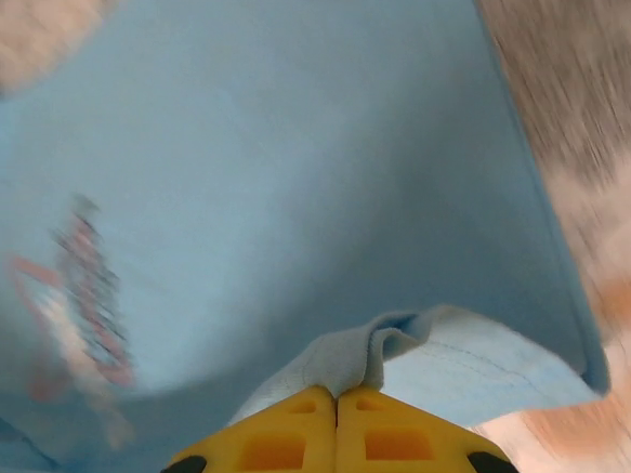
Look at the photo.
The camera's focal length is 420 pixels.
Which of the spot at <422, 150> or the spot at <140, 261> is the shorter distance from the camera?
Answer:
the spot at <422, 150>
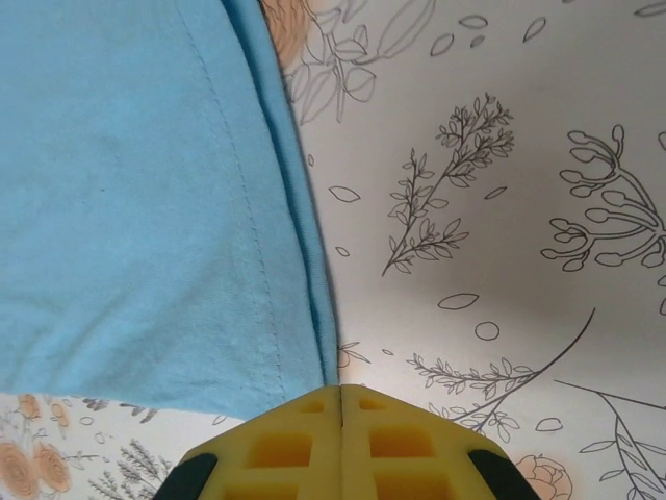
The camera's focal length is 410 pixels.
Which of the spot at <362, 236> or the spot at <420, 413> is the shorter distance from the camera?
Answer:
the spot at <420, 413>
